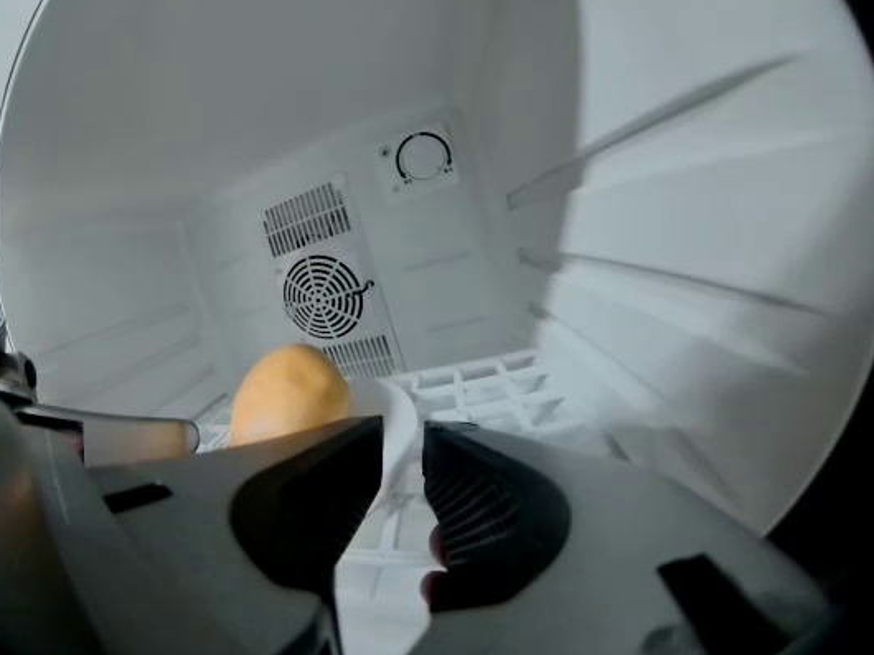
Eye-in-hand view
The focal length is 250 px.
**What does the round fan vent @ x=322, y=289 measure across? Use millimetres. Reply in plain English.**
The true width of the round fan vent @ x=322, y=289 is 80 mm.

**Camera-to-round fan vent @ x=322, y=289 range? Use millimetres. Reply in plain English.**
The distance between the camera and the round fan vent @ x=322, y=289 comes out to 215 mm.

